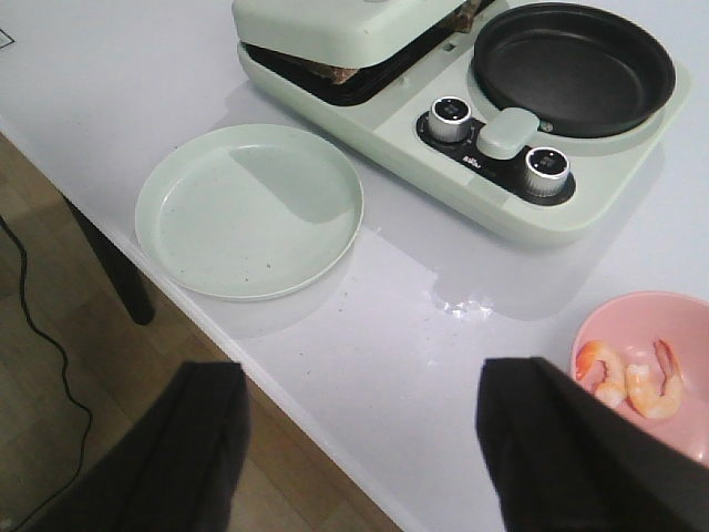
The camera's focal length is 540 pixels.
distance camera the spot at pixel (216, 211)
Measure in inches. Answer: About 18.3 inches.
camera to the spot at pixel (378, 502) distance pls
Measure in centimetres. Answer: About 34.2 centimetres.
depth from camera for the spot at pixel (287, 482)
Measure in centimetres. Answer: About 108.0 centimetres.
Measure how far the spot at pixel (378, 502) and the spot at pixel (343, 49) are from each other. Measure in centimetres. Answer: About 31.5 centimetres.
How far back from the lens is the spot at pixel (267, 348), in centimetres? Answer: About 39.6 centimetres.
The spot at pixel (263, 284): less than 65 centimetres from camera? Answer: Yep.
